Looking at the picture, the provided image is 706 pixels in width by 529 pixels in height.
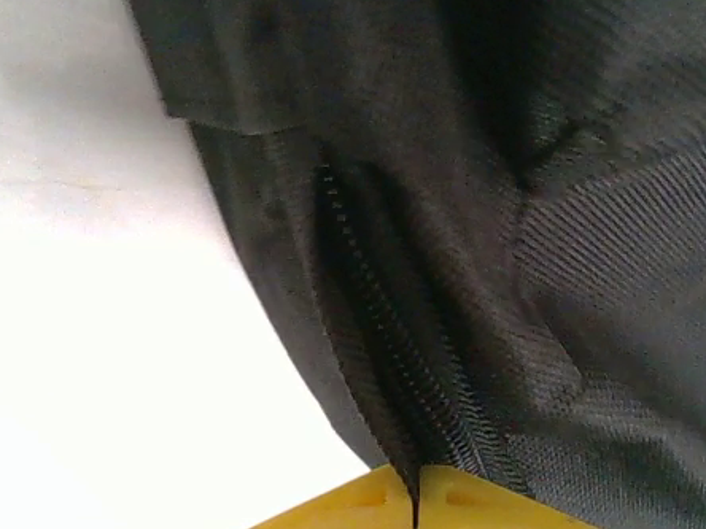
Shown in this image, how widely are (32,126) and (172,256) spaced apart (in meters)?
0.046

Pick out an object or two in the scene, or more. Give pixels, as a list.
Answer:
- zipper (391, 345)

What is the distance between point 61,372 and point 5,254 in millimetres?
34

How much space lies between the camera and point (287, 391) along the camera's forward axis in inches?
7.71

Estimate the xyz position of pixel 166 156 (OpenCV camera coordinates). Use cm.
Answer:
(-4.9, -2.8, 16.8)

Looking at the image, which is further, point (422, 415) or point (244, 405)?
point (244, 405)

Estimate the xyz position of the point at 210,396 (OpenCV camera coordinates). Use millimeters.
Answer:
(-41, 39, 188)

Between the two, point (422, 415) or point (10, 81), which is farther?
point (10, 81)

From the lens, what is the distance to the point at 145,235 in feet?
0.561

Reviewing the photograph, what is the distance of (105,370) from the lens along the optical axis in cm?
17.6

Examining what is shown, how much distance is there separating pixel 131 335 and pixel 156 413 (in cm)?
2.5

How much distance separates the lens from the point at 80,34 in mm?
155

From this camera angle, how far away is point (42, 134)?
158mm

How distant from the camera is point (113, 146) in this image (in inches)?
6.44

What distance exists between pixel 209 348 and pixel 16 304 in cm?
5.0

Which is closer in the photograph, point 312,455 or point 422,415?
point 422,415

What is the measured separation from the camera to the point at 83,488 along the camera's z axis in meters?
0.181

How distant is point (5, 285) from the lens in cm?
16.2
